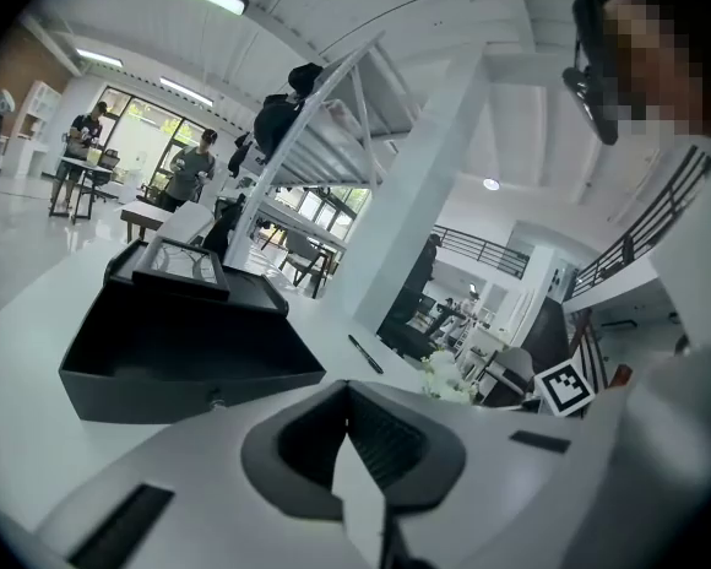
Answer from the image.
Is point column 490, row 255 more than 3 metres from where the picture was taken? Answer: Yes
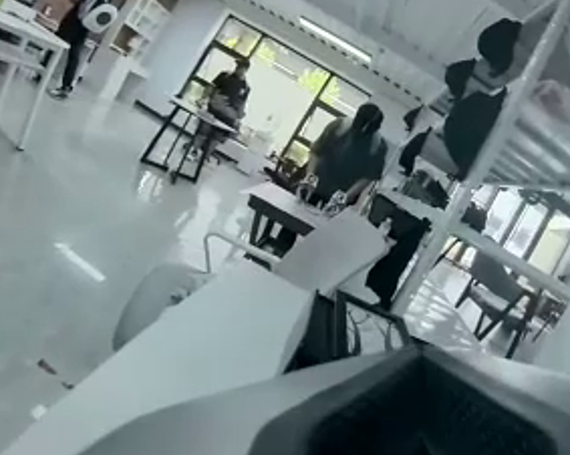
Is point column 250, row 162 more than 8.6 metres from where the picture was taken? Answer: No
